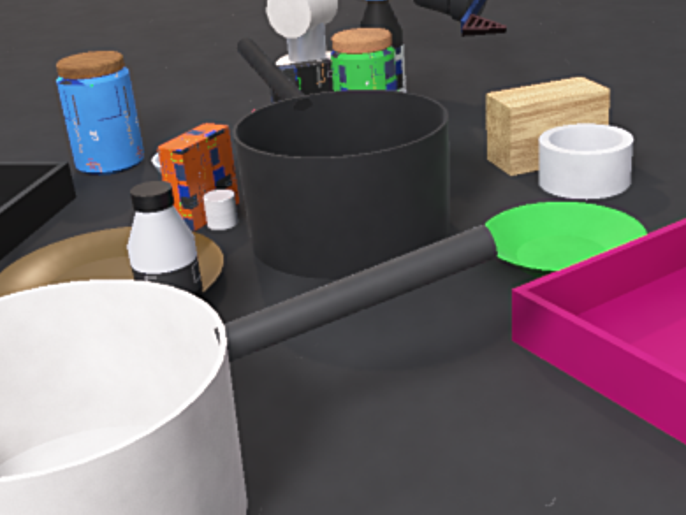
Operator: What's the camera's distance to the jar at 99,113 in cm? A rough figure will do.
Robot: 108
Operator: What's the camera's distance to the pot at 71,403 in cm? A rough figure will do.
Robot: 63
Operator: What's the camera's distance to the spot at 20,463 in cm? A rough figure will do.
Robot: 62
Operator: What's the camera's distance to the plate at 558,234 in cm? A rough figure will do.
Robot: 86
